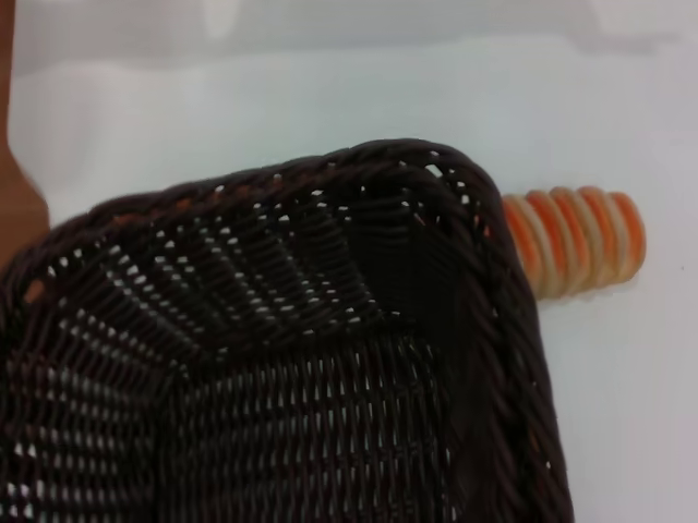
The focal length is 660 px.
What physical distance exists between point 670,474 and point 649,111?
0.244 m

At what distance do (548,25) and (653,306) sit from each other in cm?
22.1

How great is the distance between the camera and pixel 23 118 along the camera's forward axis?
42.0 centimetres

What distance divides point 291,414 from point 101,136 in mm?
214

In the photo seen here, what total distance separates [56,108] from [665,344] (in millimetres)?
397

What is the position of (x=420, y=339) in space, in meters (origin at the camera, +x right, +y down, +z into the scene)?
(0.035, 0.042, 0.360)

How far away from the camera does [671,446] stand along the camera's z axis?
14.13 inches

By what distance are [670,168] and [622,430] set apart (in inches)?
7.18

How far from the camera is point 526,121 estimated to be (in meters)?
0.442

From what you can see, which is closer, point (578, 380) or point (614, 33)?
point (578, 380)

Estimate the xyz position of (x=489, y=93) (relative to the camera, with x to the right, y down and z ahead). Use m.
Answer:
(0.090, -0.115, 0.448)

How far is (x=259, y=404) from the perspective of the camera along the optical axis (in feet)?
1.159

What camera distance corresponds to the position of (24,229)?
0.389 m

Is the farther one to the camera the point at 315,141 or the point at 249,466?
the point at 315,141

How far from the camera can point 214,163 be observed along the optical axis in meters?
0.413

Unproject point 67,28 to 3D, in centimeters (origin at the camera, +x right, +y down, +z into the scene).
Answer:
(-19.0, -15.4, 43.9)

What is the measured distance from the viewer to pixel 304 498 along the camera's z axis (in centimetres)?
32.9

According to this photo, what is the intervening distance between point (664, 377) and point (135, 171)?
1.093ft

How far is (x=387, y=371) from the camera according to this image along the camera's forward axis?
1.174 ft

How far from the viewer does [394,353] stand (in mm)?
361

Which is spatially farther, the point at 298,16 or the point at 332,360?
the point at 298,16
